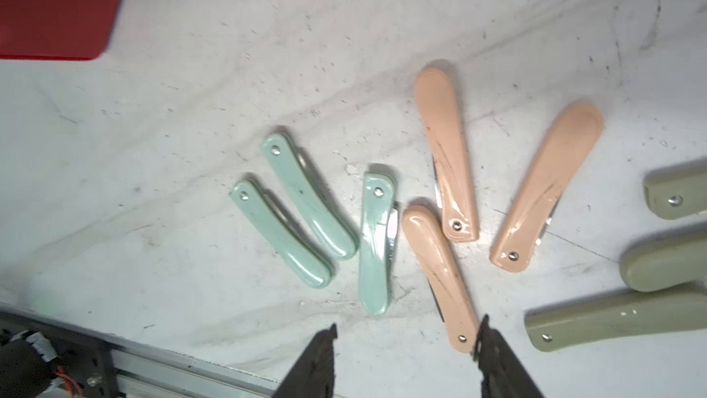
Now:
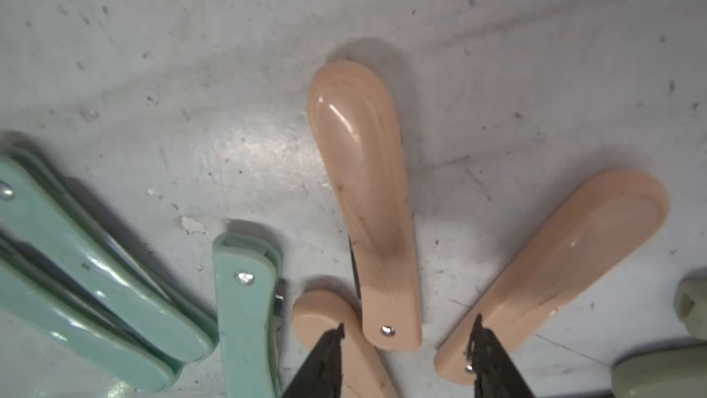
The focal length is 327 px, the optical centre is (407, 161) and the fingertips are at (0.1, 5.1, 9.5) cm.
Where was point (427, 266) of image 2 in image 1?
[478, 184]
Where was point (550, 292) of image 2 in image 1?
[548, 184]
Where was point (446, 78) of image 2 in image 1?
[476, 72]
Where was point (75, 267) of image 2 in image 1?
[295, 194]
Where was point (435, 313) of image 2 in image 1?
[486, 221]
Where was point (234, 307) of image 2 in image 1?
[371, 213]
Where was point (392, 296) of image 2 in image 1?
[458, 202]
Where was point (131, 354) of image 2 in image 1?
[310, 257]
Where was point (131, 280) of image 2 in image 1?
[319, 202]
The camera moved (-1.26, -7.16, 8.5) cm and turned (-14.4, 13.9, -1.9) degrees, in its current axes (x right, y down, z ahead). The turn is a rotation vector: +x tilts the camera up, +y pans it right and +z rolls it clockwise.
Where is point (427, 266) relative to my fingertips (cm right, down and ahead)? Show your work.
Same point in image 1: (478, 184)
Lens distortion: small
Without the rotation = (478, 184) rotated by (14.4, -13.9, 1.9) degrees = (398, 102)
Shift in y = 102 - 266 = -164 px
Pixels from centre = 102 - 161 = -59 px
Depth = (focal length · move down - pixels from centre · move ahead) / shift = (327 · (-7.16) - (-59) · 8.5) / (-164) = (-2341.32 - (-501.5)) / (-164) = -1839.82 / (-164) = 11.2 cm
Right of the camera ≈ 0.7 cm
Down from the camera ≈ 3.3 cm
From the fingertips = (right, down, depth) - fingertips = (0.7, 3.3, 11.2) - (0.1, 5.1, 9.5) = (0.6, -1.8, 1.7) cm
Between the fingers? no
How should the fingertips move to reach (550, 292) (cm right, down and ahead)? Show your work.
Same point in image 1: (548, 184)
Lens distortion: small
Without the rotation = (548, 184) rotated by (14.4, -13.9, 1.9) degrees = (463, 105)
Shift in y = 105 - 292 = -187 px
Pixels from centre = 105 - 161 = -56 px
Depth = (focal length · move down - pixels from centre · move ahead) / shift = (327 · (-7.16) - (-56) · 8.5) / (-187) = (-2341.32 - (-476)) / (-187) = -1865.32 / (-187) = 10.0 cm
Right of the camera ≈ 4.4 cm
Down from the camera ≈ 3.7 cm
From the fingertips = (right, down, depth) - fingertips = (4.4, 3.7, 10.0) - (0.1, 5.1, 9.5) = (4.3, -1.4, 0.5) cm
Between the fingers? maybe
